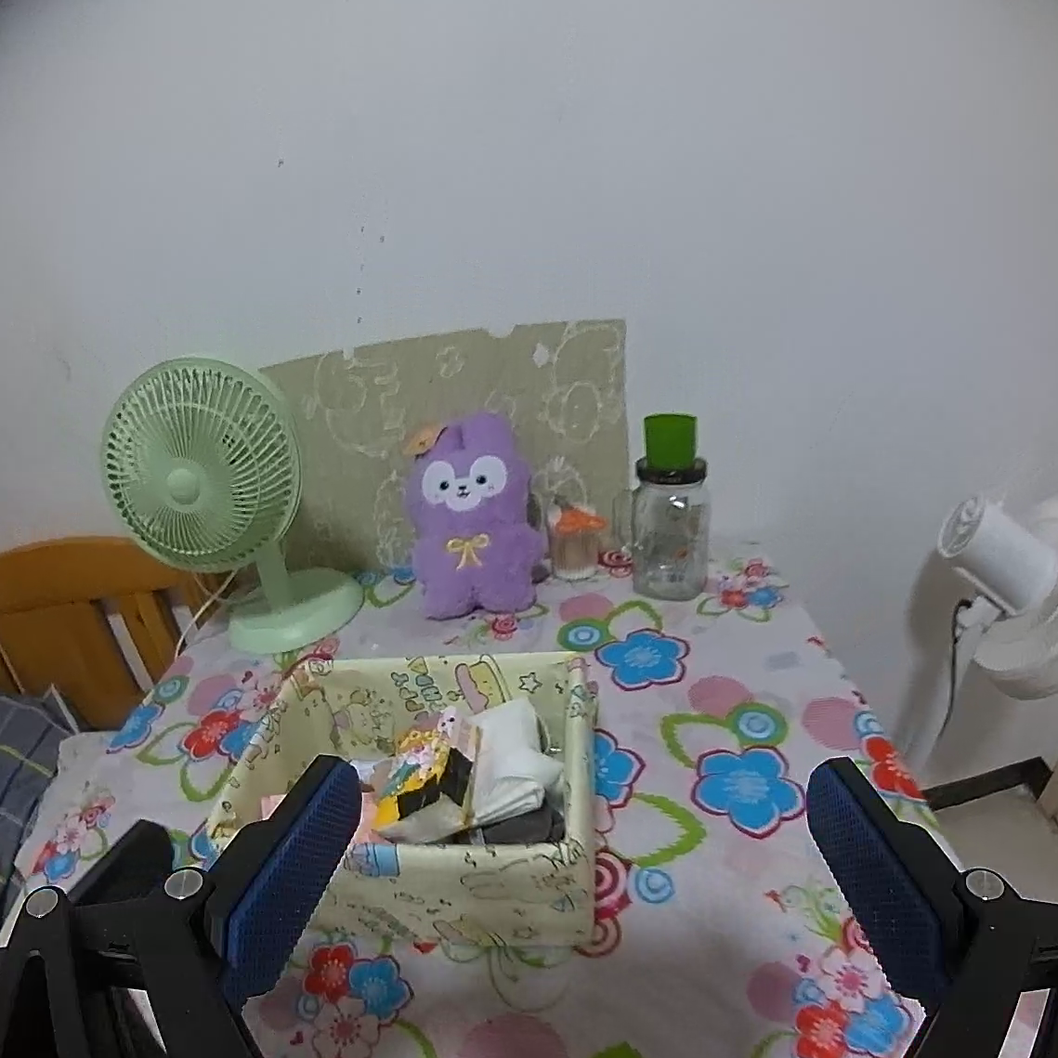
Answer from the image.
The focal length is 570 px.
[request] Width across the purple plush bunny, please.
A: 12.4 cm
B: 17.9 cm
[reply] A
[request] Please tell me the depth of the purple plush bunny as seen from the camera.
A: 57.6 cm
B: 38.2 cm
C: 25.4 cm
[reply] A
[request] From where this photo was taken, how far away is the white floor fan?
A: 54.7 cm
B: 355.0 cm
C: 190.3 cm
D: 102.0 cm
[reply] A
